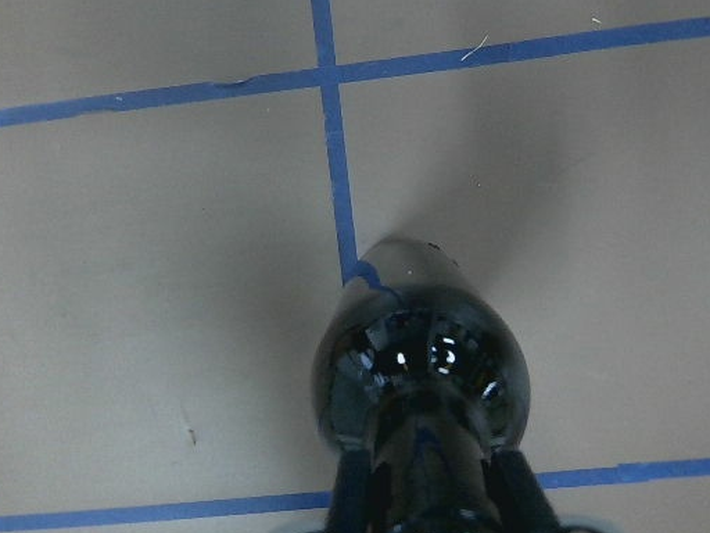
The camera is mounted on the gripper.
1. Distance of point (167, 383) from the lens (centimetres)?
38.0
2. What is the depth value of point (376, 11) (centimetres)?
34.1
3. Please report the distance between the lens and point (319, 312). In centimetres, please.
36.5
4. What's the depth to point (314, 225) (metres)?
0.359
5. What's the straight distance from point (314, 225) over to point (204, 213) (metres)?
0.063
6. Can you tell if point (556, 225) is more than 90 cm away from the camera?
no
